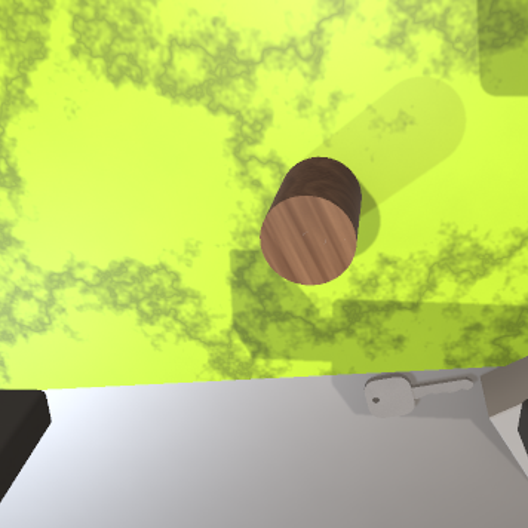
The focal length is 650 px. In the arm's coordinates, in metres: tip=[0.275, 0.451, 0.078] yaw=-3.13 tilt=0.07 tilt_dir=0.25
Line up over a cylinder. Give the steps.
Cylinder: pixel (313, 223)
Spot straight below the gripper: (327, 226)
Gap right in the image: about -0.006 m
Gap up in the image: about 0.000 m
Image right, in the arm's axes = (cos(yaw), sin(yaw)) = (cos(-3.13), sin(-3.13)) = (-1.000, -0.012)
Image up, in the arm's axes = (-sin(yaw), cos(yaw)) = (0.012, -1.000)
Move = gap right * image right + gap up * image up = -0.006 * (-1.000, -0.012) + 0.000 * (0.012, -1.000) = (0.006, 0.000) m
New position = tip + move = (0.275, 0.451) + (0.006, 0.000) = (0.281, 0.451) m
Length of the move = sqrt(0.006^2 + 0.000^2) = 0.006 m
Lined up already (within 0.02 m)? 0.006 < 0.02, so yes
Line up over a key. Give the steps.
Key: pixel (404, 393)
Spot straight below the gripper: (327, 226)
Gap right in the image: about 0.040 m
Gap up in the image: about -0.117 m
Image right, in the arm's axes = (cos(yaw), sin(yaw)) = (cos(-3.13), sin(-3.13)) = (-1.000, -0.012)
Image up, in the arm's axes = (-sin(yaw), cos(yaw)) = (0.012, -1.000)
Move = gap right * image right + gap up * image up = 0.040 * (-1.000, -0.012) + (-0.117) * (0.012, -1.000) = (-0.041, 0.117) m
New position = tip + move = (0.275, 0.451) + (-0.041, 0.117) = (0.234, 0.568) m
Length of the move = sqrt((-0.041)^2 + 0.117^2) = 0.124 m
Lined up already (within 0.02 m)? 0.124 >= 0.02, so no
